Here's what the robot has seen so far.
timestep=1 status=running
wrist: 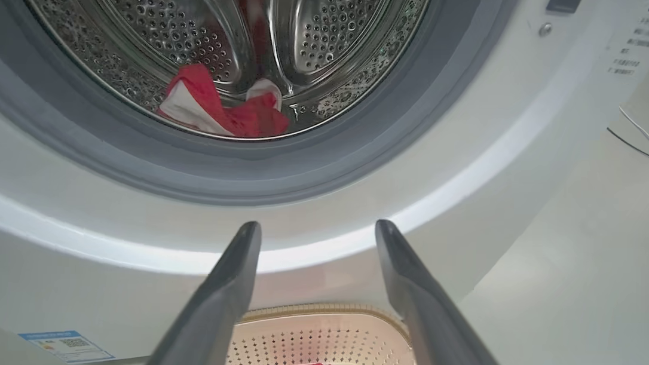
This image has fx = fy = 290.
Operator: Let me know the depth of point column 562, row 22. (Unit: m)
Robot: ~0.174 m
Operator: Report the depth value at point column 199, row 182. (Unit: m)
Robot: ~0.213 m
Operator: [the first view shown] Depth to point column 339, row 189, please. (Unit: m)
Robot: ~0.237 m
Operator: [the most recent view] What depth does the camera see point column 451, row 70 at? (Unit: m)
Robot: ~0.186 m
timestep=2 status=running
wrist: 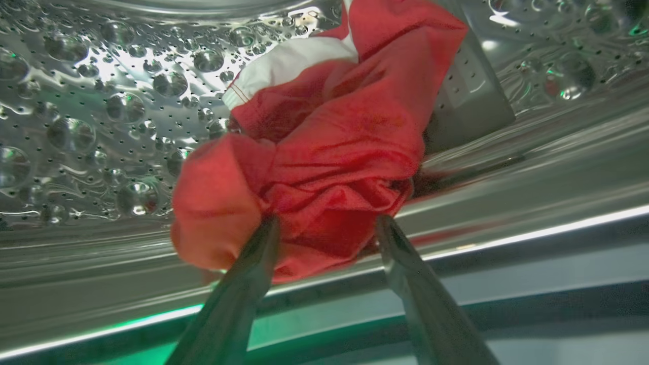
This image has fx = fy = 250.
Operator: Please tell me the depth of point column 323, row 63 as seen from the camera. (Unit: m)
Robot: ~0.180 m
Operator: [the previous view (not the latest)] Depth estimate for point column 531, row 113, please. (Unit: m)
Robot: ~0.209 m
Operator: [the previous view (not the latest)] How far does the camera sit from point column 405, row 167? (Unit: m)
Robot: ~0.230 m
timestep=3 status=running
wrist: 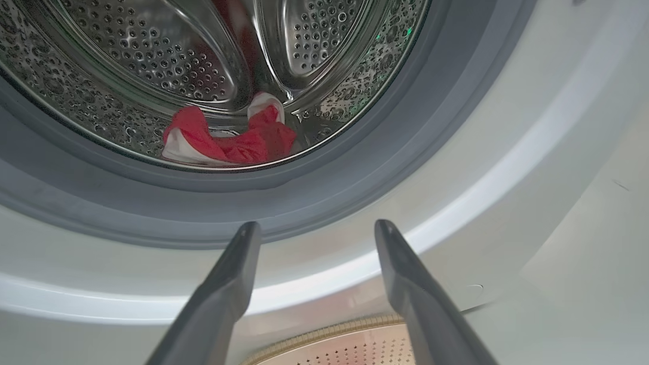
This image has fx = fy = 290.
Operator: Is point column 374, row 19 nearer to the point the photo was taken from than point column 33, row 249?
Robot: nope
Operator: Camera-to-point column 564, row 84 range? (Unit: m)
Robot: ~0.177 m
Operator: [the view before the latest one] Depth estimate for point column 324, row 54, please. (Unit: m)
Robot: ~0.181 m
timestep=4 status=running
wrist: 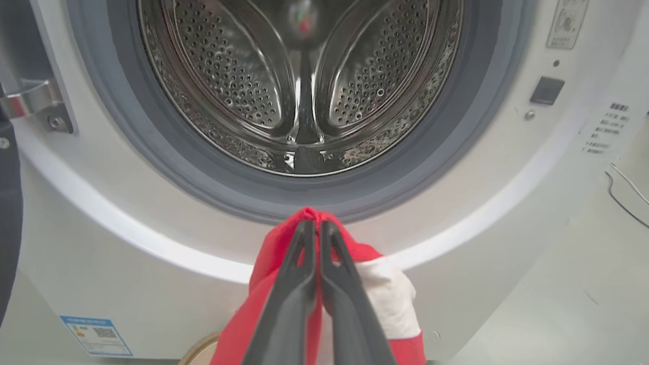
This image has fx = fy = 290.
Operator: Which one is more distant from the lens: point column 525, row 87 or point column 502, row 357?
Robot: point column 502, row 357
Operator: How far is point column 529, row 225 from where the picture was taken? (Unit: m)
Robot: ~0.279 m
